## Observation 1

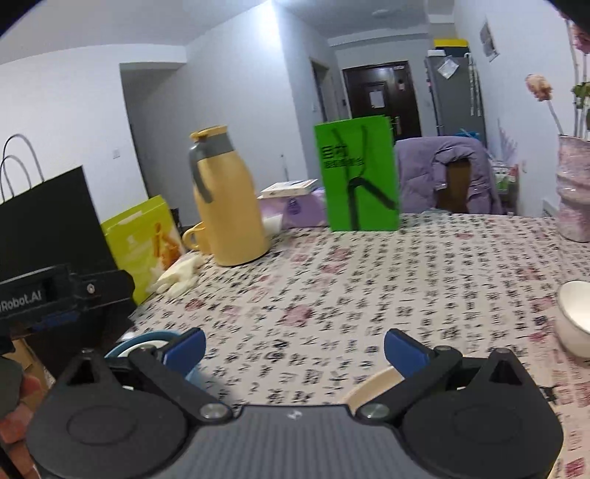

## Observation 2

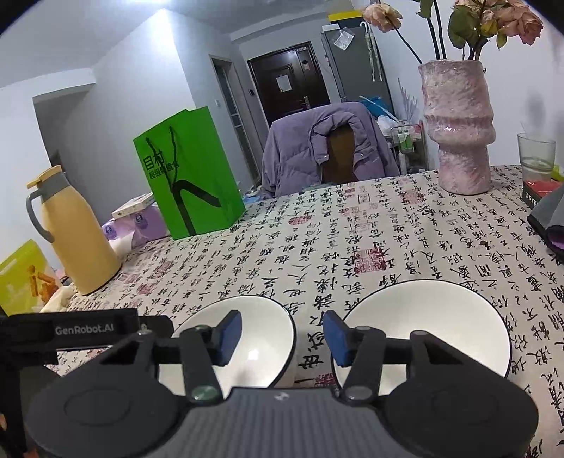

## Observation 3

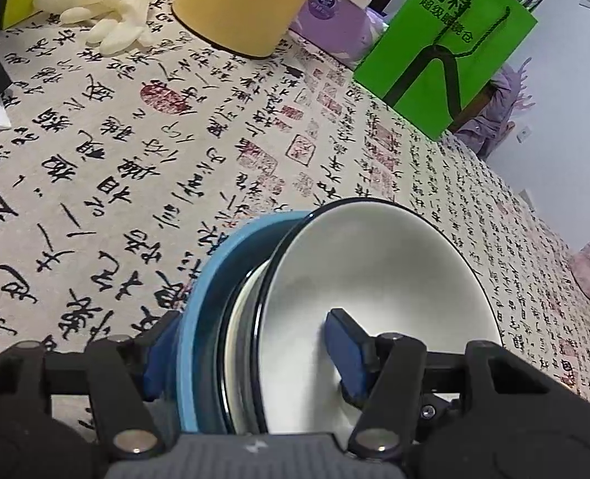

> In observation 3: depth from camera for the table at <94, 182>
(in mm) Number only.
232
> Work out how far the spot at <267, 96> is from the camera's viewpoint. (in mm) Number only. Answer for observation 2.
4190
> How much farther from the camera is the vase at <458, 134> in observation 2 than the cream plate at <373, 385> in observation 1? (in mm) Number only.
105
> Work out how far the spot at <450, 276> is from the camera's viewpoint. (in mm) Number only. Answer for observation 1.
418
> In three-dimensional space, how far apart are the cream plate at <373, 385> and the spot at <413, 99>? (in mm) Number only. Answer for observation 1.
4983
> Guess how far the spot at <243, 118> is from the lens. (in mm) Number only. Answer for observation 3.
367
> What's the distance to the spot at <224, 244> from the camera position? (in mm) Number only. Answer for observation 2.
502
